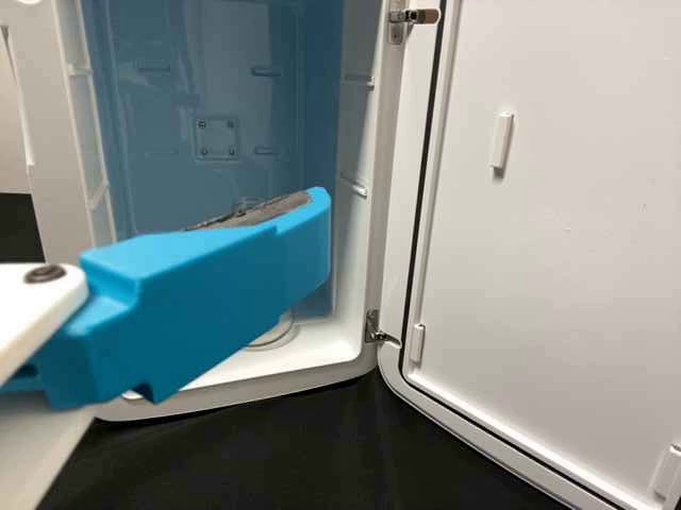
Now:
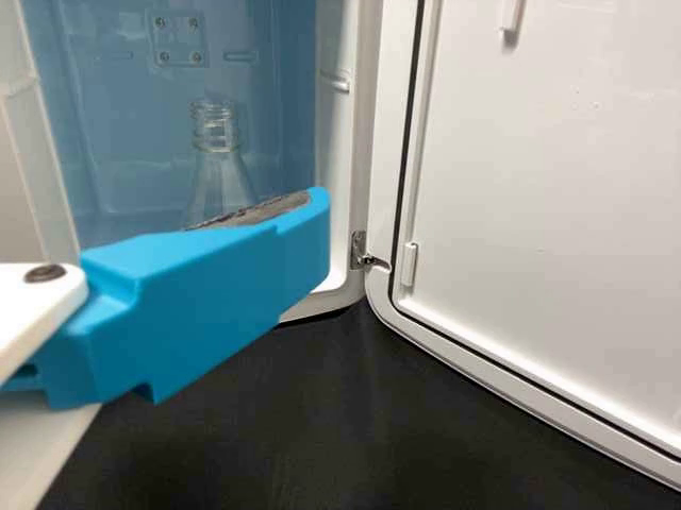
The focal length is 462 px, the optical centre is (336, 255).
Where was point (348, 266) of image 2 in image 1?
[362, 340]
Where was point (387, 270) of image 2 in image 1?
[398, 346]
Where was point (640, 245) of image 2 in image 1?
[608, 343]
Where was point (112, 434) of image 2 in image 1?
[159, 494]
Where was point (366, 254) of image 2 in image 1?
[379, 331]
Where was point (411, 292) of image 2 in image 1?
[419, 367]
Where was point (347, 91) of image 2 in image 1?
[365, 197]
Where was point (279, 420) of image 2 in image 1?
[304, 484]
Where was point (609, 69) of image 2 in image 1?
[576, 205]
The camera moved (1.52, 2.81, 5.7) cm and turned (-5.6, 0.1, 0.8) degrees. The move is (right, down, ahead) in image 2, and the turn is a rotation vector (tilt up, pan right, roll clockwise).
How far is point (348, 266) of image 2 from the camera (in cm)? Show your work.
Match in image 1: (362, 340)
Lens distortion: small
With the camera's turn undone = (362, 340) rotated by (5.6, -0.1, -0.8) degrees = (362, 294)
Parallax in y = 294 - 266 = 28 px
Pixels from centre = 294 - 255 = 39 px
Depth = (focal length * move down - pixels from centre * move ahead) / parallax = (462 * 2.81 - 39 * 5.7) / 28 = (1298.22 - 222.3) / 28 = 1075.92 / 28 = 38.4 cm
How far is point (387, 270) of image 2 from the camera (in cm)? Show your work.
Match in image 1: (398, 346)
Lens distortion: small
With the camera's turn undone = (398, 346) rotated by (5.6, -0.1, -0.8) degrees = (397, 299)
Parallax in y = 299 - 270 = 29 px
Pixels from centre = 299 - 255 = 44 px
Depth = (focal length * move down - pixels from centre * move ahead) / parallax = (462 * 2.81 - 44 * 5.7) / 29 = (1298.22 - 250.8) / 29 = 1047.42 / 29 = 36.1 cm
